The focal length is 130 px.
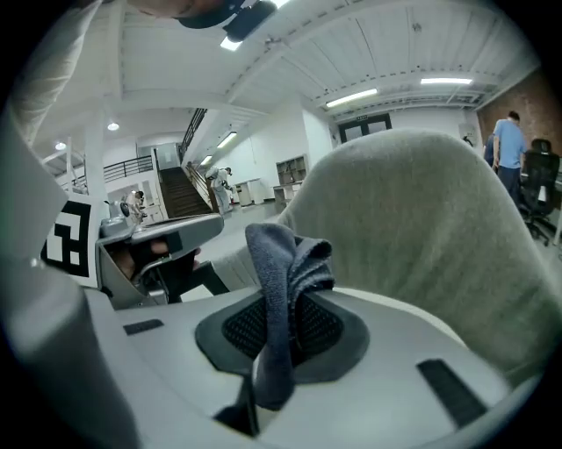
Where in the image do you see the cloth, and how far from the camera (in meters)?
[284, 262], 0.094 meters

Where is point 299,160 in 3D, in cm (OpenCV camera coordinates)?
(30.4, -135.3, 274.0)

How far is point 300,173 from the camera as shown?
9.354 feet

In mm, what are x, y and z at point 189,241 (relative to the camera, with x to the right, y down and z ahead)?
(-98, 21, 116)

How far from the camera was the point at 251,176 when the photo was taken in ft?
13.214

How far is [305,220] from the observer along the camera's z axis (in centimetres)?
23.9

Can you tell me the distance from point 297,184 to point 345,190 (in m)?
2.568

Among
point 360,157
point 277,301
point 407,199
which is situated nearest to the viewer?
point 277,301

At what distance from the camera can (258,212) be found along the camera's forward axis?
3166 mm

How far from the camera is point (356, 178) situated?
18.7cm

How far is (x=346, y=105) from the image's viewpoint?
2745mm

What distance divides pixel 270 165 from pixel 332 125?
2.394 metres

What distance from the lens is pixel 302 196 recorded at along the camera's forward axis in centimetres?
24.0

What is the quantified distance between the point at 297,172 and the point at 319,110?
1.976 m

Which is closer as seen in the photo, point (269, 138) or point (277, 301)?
point (277, 301)

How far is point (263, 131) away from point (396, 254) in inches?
154.72

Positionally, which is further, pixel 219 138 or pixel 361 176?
pixel 219 138

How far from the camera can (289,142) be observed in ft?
9.205
